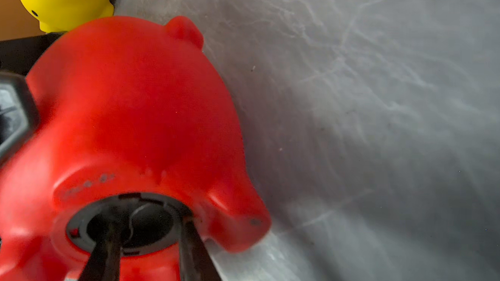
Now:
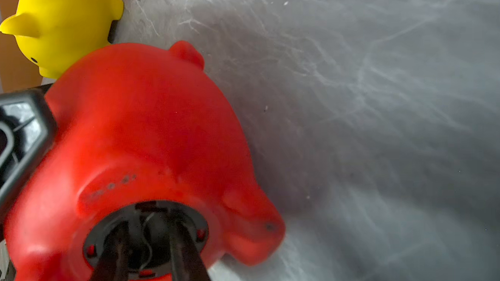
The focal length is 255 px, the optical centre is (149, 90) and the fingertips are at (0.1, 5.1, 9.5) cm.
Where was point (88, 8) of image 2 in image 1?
out of view
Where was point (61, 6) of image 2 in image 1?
out of view
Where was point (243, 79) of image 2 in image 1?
[235, 40]
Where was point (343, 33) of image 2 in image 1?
out of view
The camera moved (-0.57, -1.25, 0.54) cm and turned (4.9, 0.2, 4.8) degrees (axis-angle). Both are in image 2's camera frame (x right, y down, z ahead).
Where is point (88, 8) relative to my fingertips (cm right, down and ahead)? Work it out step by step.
Match in image 1: out of view, so can't triangulate
Estimated depth ≈ 26.2 cm
Right of the camera ≈ -6.3 cm
Down from the camera ≈ -7.8 cm
Offset = (right, down, depth) - fingertips = (-6.3, -7.8, 26.2) - (0.1, 5.1, 9.5) = (-6.4, -12.9, 16.7) cm
Would closing now pinch that exact spot? no
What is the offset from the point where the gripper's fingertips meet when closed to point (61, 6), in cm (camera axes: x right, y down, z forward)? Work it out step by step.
Match in image 1: out of view, so can't triangulate
Estimated depth ≈ 24.9 cm
Right of the camera ≈ -8.6 cm
Down from the camera ≈ -7.6 cm
Offset = (right, down, depth) - fingertips = (-8.6, -7.6, 24.9) - (0.1, 5.1, 9.5) = (-8.7, -12.7, 15.4) cm
Would closing now pinch that exact spot? no
